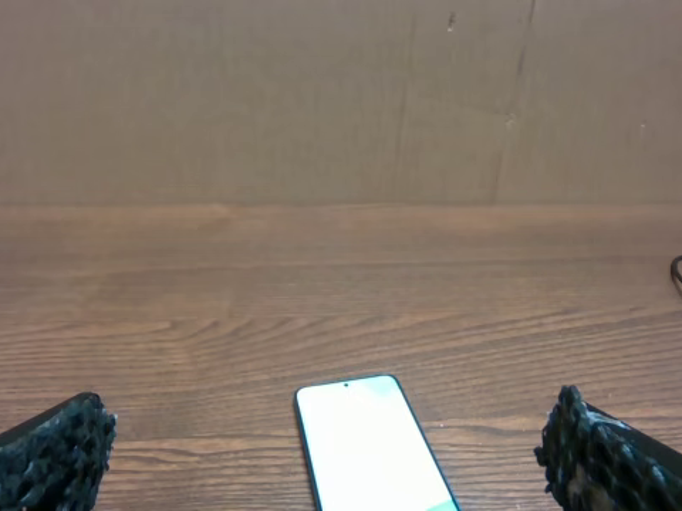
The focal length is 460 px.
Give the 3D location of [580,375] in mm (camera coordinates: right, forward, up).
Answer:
(186, 359, -93)

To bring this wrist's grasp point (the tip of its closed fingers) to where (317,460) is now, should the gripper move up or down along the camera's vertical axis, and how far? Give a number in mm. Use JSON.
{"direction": "down", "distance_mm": 87}

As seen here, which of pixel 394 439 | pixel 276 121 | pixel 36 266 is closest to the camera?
pixel 394 439

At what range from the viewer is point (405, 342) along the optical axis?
383 mm

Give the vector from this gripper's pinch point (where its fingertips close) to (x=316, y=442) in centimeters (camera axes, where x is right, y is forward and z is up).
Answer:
(-1.3, 18.8, -8.1)

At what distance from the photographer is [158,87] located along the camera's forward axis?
1.759 feet

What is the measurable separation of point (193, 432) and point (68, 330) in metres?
0.162

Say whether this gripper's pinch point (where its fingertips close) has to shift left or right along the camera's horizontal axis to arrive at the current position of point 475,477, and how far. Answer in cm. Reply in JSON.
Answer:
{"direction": "right", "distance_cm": 8.3}

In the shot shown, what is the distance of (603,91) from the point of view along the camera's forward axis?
1.989 feet

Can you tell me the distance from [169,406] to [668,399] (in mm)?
360

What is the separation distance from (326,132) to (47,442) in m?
0.543

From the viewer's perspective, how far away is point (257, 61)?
53.8 cm

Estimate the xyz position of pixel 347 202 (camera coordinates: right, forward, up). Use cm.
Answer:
(0.8, 63.3, 7.3)

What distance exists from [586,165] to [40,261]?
69.1 centimetres

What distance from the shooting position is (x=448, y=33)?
55.0 centimetres

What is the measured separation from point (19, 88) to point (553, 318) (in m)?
0.621

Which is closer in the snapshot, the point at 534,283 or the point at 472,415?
the point at 472,415

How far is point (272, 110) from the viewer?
56.5 centimetres

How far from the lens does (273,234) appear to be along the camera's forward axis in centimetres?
54.2

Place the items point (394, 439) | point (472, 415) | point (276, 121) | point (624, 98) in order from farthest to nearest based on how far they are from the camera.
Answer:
point (624, 98), point (276, 121), point (472, 415), point (394, 439)

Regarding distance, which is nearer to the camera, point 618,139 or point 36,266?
point 36,266

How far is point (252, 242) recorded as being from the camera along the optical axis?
1.712 feet

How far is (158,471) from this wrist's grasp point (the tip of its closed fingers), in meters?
0.225

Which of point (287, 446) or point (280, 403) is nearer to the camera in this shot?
point (287, 446)

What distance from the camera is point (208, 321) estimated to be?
0.394 m

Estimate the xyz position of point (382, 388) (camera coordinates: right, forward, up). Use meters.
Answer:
(0.029, 0.324, -0.093)

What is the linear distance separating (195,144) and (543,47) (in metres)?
0.448
